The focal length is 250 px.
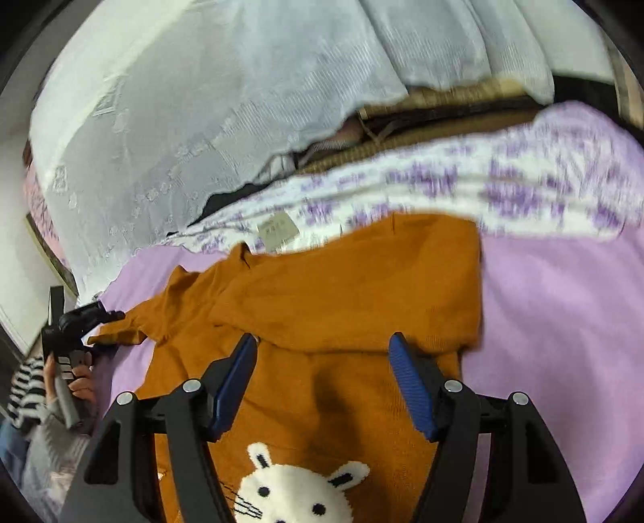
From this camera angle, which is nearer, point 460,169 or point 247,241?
point 460,169

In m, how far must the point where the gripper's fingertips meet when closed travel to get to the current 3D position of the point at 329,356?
0.030

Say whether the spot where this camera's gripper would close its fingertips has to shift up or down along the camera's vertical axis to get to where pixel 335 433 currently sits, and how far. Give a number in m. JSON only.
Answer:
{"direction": "down", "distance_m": 0.048}

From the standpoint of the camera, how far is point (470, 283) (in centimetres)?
13.9

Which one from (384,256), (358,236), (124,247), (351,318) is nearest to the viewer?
(351,318)

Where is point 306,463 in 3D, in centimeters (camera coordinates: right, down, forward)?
(-1.0, 9.9, 10.3)

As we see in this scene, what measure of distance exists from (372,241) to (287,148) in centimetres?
41.2

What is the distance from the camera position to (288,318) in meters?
0.191

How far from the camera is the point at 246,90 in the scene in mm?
422

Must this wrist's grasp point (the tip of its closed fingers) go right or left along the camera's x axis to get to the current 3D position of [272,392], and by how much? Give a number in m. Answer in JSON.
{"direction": "left", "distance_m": 0.035}

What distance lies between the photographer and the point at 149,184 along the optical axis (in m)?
0.580

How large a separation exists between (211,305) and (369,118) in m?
0.472

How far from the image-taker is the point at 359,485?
0.279 feet

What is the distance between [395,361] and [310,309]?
9.5cm

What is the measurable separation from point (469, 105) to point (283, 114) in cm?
40.9

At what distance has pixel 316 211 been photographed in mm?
323

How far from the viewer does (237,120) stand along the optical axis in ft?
1.557

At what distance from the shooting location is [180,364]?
20.6 cm

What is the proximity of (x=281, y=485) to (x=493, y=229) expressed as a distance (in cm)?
25.3

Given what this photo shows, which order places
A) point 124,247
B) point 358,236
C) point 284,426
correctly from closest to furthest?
1. point 284,426
2. point 358,236
3. point 124,247

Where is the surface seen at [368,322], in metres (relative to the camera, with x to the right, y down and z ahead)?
(0.028, 0.031, 0.157)

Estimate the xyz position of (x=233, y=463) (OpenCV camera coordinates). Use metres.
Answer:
(-0.055, 0.115, 0.110)

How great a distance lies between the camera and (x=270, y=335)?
0.184 m

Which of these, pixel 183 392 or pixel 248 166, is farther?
pixel 248 166

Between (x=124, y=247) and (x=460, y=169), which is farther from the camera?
(x=124, y=247)

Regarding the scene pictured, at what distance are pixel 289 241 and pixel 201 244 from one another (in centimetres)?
26.2

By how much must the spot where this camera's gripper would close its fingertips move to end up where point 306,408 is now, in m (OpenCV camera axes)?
(-0.011, 0.042, 0.002)
